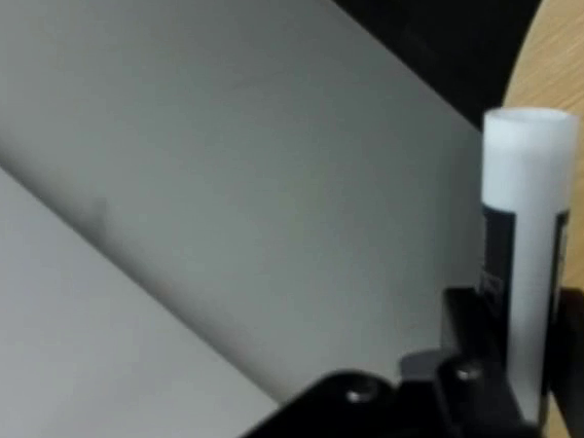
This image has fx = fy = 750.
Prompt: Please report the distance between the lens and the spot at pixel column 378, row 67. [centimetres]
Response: Approx. 109.0cm

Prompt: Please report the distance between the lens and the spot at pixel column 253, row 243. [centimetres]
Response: Approx. 63.8cm

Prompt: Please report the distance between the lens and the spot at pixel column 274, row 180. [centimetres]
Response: Approx. 72.4cm

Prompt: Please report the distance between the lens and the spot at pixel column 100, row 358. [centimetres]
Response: Approx. 45.5cm

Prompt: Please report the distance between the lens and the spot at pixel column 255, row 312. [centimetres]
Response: Approx. 57.9cm

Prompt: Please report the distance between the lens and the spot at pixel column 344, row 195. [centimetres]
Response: Approx. 78.2cm

